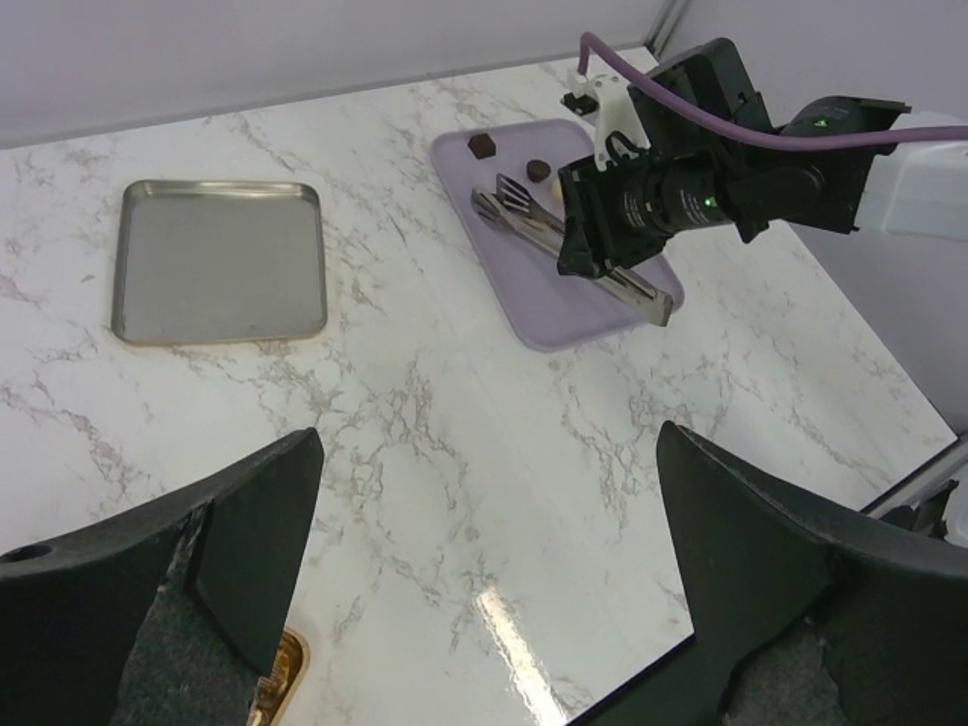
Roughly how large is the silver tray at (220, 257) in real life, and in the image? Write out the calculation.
Physical span ≈ 18.7 cm
Edges: (117, 262), (322, 262)
Span in pixels = 322 - 117 = 205 px
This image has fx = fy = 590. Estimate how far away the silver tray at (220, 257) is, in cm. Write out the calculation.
Distance = focal length * physical span / span in pixels = 590 * 18.7 / 205 = 53.8 cm
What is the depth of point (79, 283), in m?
0.534
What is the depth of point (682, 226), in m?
0.442
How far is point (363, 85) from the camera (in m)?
0.739
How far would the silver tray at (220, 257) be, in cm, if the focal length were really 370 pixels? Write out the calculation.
Distance = focal length * physical span / span in pixels = 370 * 18.7 / 205 = 33.8 cm
